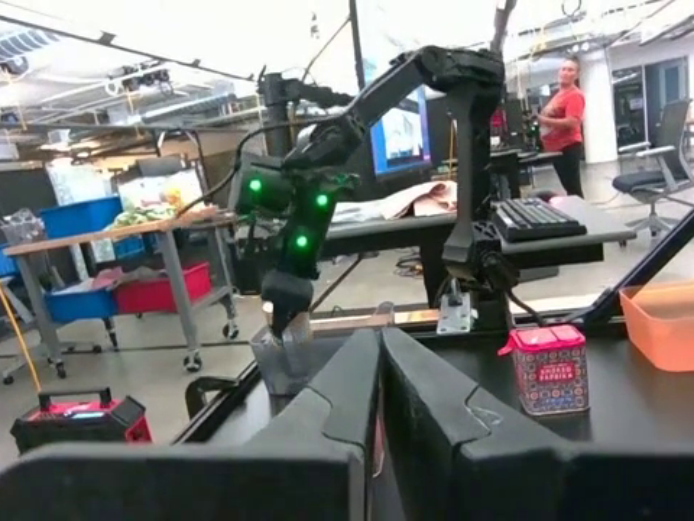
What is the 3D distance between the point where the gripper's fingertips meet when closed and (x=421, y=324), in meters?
0.680

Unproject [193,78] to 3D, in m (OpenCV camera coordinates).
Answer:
(-1.662, -1.956, 5.004)

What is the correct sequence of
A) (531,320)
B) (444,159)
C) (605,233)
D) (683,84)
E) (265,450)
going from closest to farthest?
(265,450) → (531,320) → (605,233) → (444,159) → (683,84)

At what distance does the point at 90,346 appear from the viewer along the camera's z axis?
12.384 ft

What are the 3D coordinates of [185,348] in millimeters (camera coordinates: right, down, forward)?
(-1219, 660, 3496)

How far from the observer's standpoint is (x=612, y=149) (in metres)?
4.207

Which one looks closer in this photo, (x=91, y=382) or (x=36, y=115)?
(x=91, y=382)

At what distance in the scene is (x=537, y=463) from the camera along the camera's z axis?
0.130ft

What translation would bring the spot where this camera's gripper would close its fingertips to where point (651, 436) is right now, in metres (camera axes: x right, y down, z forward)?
(0.276, 0.144, 0.329)

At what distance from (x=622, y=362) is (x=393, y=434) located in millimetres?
592

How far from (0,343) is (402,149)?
453.7cm

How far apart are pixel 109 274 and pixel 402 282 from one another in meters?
2.248

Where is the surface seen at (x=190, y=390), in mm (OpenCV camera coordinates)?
(-228, 187, 670)

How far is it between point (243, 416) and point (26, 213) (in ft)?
10.602

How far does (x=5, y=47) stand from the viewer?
417.9cm

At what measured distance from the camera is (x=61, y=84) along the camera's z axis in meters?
4.920

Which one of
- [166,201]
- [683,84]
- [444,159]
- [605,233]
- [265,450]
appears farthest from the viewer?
[683,84]

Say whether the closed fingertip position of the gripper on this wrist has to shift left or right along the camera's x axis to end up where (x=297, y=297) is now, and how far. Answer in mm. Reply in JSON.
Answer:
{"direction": "left", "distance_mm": 67}

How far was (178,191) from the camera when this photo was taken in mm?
3108

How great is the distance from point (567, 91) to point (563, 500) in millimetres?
4383

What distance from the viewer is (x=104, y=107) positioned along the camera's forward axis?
4.990 metres

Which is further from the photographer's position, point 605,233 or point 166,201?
point 166,201

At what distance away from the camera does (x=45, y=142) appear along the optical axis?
15.467 feet

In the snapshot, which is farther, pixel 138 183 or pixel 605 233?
pixel 138 183

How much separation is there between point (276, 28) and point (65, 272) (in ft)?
9.244

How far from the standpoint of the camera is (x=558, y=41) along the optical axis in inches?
158.81

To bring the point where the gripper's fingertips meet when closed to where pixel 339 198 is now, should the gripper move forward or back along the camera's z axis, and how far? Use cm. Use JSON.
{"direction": "forward", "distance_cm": 47.7}
